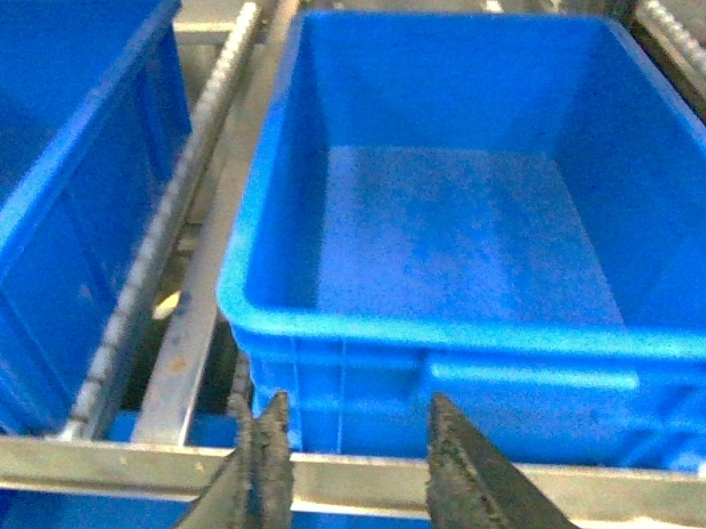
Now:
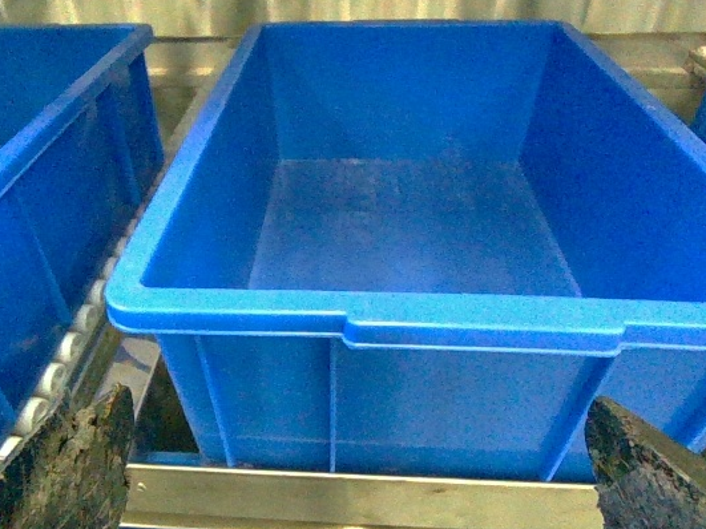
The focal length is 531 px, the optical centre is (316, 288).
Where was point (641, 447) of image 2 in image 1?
on the gripper
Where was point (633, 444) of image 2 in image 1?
on the gripper
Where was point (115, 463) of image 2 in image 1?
on the gripper
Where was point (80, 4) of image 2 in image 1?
out of view
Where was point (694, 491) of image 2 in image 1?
on the gripper
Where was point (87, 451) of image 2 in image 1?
on the gripper
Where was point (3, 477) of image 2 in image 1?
on the gripper
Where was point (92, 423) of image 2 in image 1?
on the gripper
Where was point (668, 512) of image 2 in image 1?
on the gripper
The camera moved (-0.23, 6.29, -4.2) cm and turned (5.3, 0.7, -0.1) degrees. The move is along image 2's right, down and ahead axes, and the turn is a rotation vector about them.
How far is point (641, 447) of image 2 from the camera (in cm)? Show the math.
Same point in image 1: it moves with the camera, so can't triangulate
Estimated depth ≈ 8.2 cm
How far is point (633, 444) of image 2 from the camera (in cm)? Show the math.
Same point in image 1: it moves with the camera, so can't triangulate
Estimated depth ≈ 8.4 cm
